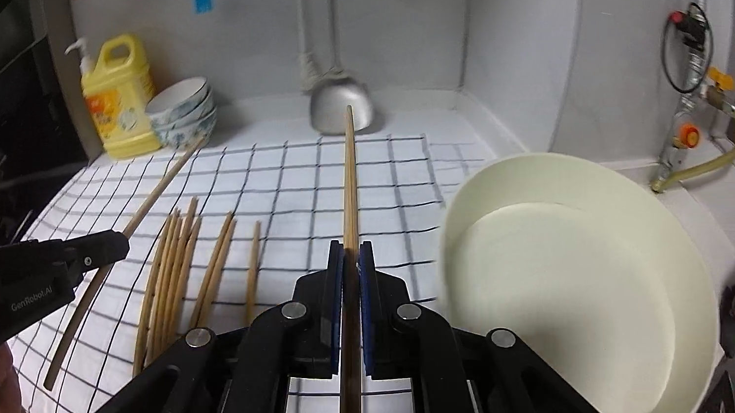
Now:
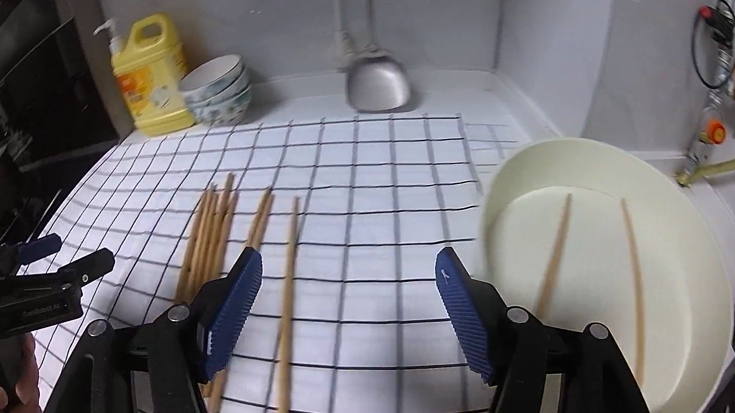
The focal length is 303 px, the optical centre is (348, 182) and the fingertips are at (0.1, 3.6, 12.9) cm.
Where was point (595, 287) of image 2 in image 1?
[569, 303]
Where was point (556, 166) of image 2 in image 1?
[523, 183]
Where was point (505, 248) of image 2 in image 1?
[471, 269]
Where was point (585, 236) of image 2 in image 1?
[556, 252]
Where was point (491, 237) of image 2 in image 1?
[455, 258]
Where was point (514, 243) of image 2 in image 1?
[479, 263]
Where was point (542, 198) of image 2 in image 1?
[508, 216]
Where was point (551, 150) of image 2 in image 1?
[517, 166]
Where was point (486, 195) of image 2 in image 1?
[447, 215]
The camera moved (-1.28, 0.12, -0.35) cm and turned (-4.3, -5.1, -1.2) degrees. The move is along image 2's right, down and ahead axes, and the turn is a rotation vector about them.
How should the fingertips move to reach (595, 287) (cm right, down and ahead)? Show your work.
Same point in image 1: (569, 303)
Lens distortion: too large to triangulate
Estimated depth ≈ 18.5 cm
Right of the camera ≈ 21.3 cm
Down from the camera ≈ 9.1 cm
From the fingertips = (right, down, depth) - fingertips = (21.3, 9.1, 18.5) - (0.1, 3.6, 12.9) = (21.2, 5.5, 5.6) cm
Is that point where the fingertips would close? no
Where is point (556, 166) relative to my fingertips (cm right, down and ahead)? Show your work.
Same point in image 1: (523, 183)
Lens distortion: too large to triangulate
Estimated depth ≈ 25.8 cm
Right of the camera ≈ 21.3 cm
Down from the camera ≈ -1.7 cm
From the fingertips = (right, down, depth) - fingertips = (21.3, -1.7, 25.8) - (0.1, 3.6, 12.9) = (21.2, -5.3, 12.9) cm
Is that point where the fingertips would close? no
